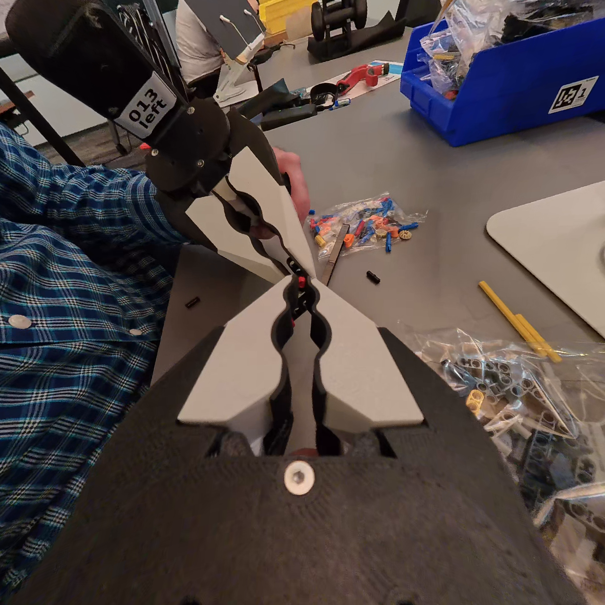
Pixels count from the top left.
the surface at 496,583 depth estimate ... 4 centimeters
straight-line distance the surface at 551,268 to the surface at 157,469 ... 29 centimeters
farthest of the surface at 2,586 and the surface at 162,34 ... The surface at 162,34
